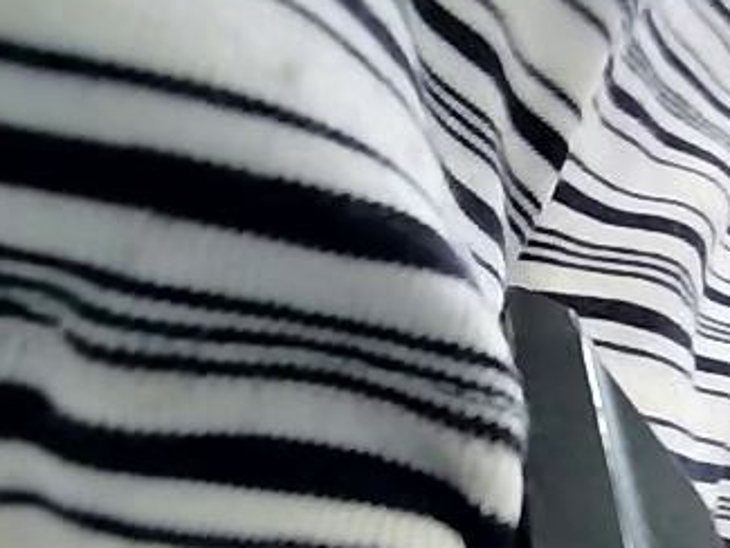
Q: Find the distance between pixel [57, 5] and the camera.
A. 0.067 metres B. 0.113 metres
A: A.
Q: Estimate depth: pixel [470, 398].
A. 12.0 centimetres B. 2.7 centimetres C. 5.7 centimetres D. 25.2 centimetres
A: C.
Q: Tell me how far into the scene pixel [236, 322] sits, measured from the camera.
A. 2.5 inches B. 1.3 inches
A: A.
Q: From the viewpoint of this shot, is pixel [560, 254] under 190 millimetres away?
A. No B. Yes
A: B.
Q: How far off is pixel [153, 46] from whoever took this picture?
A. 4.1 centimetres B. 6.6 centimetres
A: B.
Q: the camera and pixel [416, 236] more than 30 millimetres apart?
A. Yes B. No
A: A.
